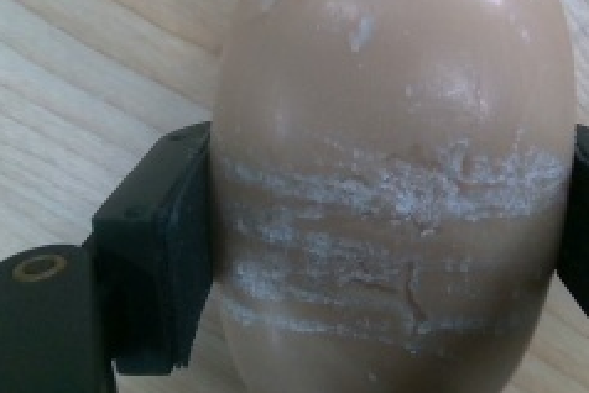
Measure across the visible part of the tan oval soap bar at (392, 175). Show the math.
Actual span ≈ 5.1 cm
Edges: (212, 164), (565, 186)
Apparent span = √((565 − 212)² + (186 − 164)²) = 354 px
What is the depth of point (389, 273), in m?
0.07
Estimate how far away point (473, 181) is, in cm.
7.0
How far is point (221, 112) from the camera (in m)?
0.07
